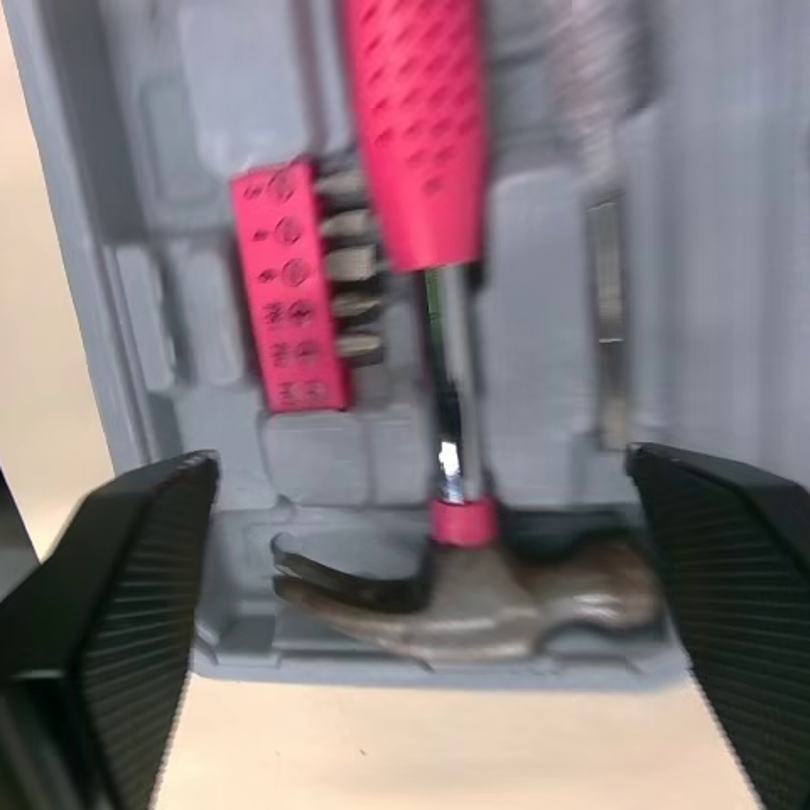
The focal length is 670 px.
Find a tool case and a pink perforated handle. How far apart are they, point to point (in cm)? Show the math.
Tool case: pixel (159, 100), depth ≈ 13.7 cm
Pink perforated handle: pixel (414, 49), depth ≈ 11.2 cm
Gap in the image plane ≈ 5.1 cm
Depth gap = 13.7 − 11.2 = 2.5 cm
Distance = √(gap in the image plane² + depth gap²) = √(5.1² + 2.5²) = 5.7 cm
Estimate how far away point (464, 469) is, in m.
0.14
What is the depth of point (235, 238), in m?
0.14
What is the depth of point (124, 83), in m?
0.14
